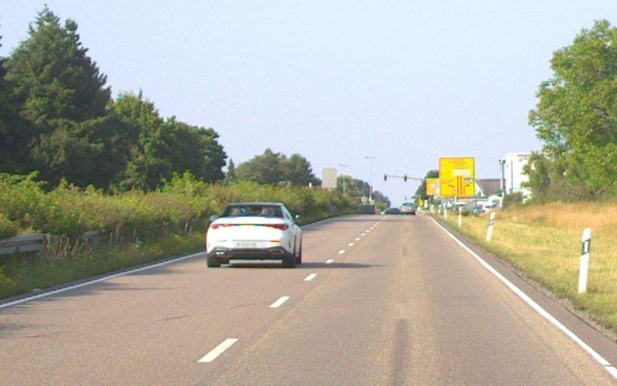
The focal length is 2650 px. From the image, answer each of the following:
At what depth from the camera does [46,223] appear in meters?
48.8

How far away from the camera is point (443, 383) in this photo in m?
21.7

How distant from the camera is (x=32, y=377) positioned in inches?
871

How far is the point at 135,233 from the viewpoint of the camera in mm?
59388

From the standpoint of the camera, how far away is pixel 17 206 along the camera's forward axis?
159 feet

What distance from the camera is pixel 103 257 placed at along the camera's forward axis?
49.9 meters

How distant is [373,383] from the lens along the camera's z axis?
21.7 metres

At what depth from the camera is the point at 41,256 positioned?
44945 millimetres

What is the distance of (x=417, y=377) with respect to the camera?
22.3m
